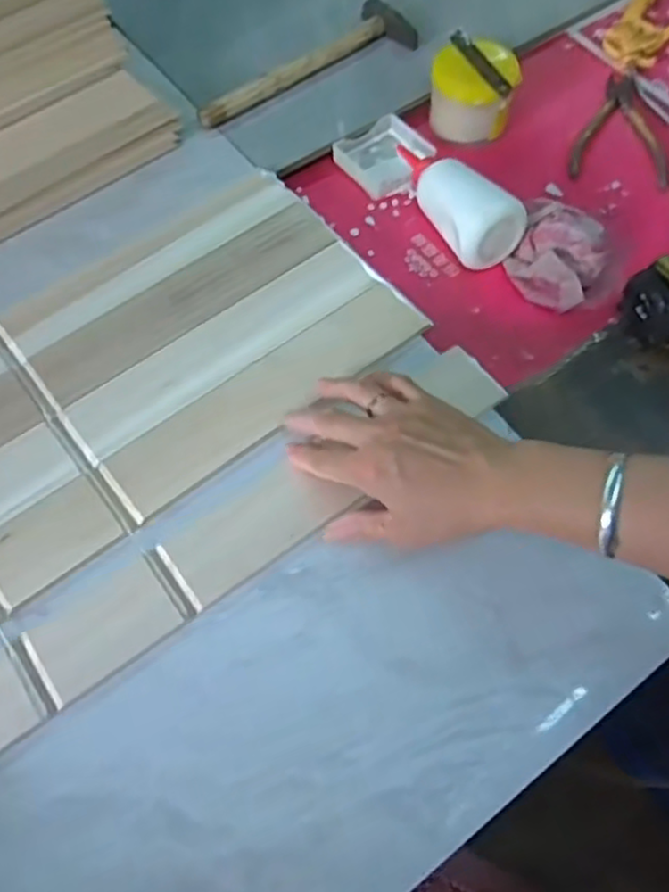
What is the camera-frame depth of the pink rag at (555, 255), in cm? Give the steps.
Opposite edges: (577, 208), (537, 305)
Physical size across the line of sight ≈ 8.9 cm
Size in the image = sqrt((577 - 537)^2 + (305 - 208)^2) = 105 px
Focal length ≈ 690 px
Depth = focal length * physical size / size in the image = 690 * 8.9 / 105 = 58.5 cm
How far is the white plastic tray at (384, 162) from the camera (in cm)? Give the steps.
Opposite edges: (352, 138), (408, 193)
Physical size across the line of sight ≈ 7.6 cm
Size in the image = sqrt((408 - 352)^2 + (193 - 138)^2) = 78 px
Depth = focal length * physical size / size in the image = 690 * 7.6 / 78 = 67.2 cm
